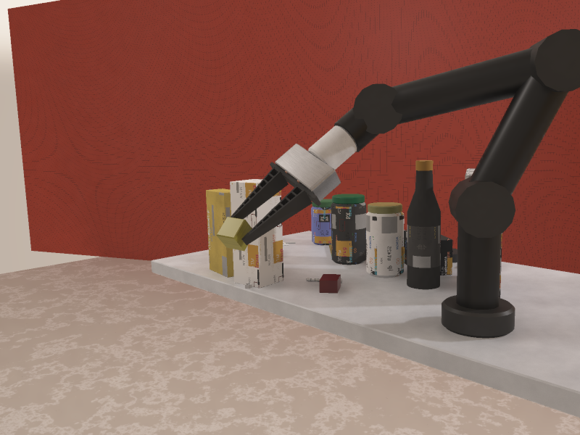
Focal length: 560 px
Prompt: I'd like to know the distance between the jar at (348, 229) and the bottle at (423, 232). (Unit: inches) No need to be exact. Answer in a sentence.
Response: The distance from the jar at (348, 229) to the bottle at (423, 232) is 9 inches.

Prompt: Which is closest to the camera between the bottle at (423, 232) and pixel (257, 369)? Answer in a sentence.
Response: Of the bottle at (423, 232) and pixel (257, 369), nearest the camera position is the bottle at (423, 232).

Prompt: How far does the camera sit from the block at (234, 233) (inches)? No need to be exact. Answer in a sentence.
Response: The block at (234, 233) has a depth from the camera of 33 inches.

Prompt: Tell me the distance from the viewpoint to the jar at (348, 229). (Unit: inches) No need to be exact. Answer in a sentence.
Response: In this image, the depth of the jar at (348, 229) is roughly 47 inches.

Prompt: Given pixel (546, 109) and pixel (434, 389), return the one farther from the camera. Answer in a sentence.
Response: Of pixel (546, 109) and pixel (434, 389), the one sitting further away is pixel (434, 389).

